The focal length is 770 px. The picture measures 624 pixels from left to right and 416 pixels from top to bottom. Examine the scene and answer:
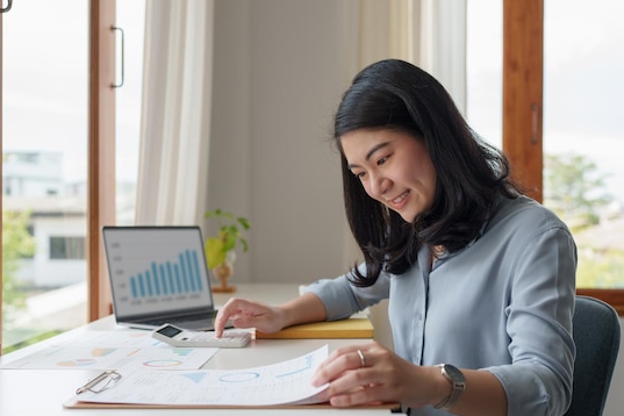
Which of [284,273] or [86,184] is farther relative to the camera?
[284,273]

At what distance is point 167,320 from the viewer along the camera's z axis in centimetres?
185

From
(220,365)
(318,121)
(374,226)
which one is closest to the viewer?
(220,365)

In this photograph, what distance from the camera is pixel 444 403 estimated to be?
3.26 ft

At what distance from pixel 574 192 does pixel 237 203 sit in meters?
1.43

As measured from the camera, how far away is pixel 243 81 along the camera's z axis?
10.3 feet

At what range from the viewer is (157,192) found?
254 centimetres

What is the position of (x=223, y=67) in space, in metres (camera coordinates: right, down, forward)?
(-0.36, -0.57, 3.14)

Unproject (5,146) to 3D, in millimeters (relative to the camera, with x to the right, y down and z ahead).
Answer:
(-674, -134, 1693)

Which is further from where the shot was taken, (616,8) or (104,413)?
(616,8)

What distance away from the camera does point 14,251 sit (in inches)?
69.6

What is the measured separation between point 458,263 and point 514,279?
0.55 ft

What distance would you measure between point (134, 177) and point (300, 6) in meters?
1.04

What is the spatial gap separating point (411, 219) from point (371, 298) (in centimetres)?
40

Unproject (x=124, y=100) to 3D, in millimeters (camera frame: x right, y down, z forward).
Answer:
(-620, -356, 2559)

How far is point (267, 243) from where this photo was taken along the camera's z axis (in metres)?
3.16

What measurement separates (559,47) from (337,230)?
122 centimetres

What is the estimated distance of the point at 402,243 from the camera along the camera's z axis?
5.17 feet

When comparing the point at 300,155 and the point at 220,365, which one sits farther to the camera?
the point at 300,155

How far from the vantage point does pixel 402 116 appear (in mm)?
1372

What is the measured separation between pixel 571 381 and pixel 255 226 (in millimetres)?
2166

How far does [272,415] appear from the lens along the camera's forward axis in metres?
1.02

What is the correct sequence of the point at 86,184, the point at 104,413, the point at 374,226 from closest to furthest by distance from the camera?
the point at 104,413
the point at 374,226
the point at 86,184
